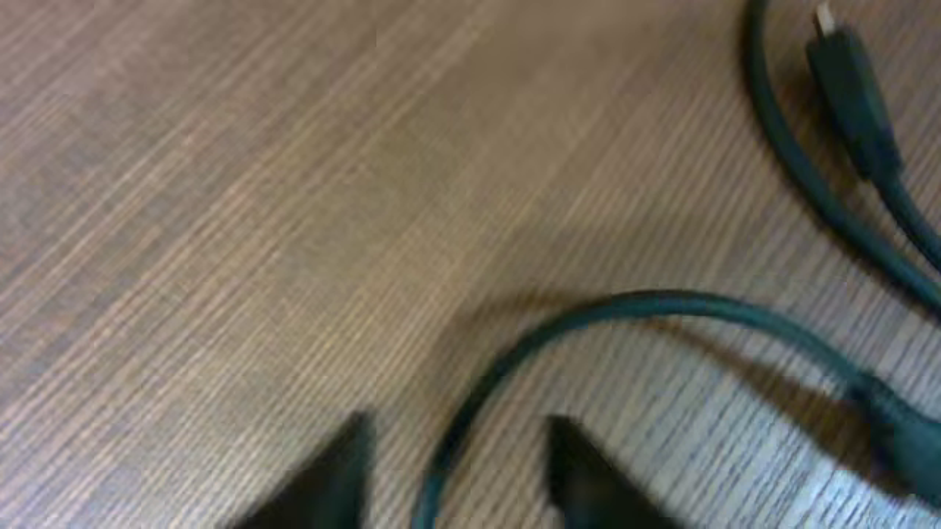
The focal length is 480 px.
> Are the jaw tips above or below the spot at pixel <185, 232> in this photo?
below
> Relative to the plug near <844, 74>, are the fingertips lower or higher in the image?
lower
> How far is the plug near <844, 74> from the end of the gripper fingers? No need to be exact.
14 centimetres
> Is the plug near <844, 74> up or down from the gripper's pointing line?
up
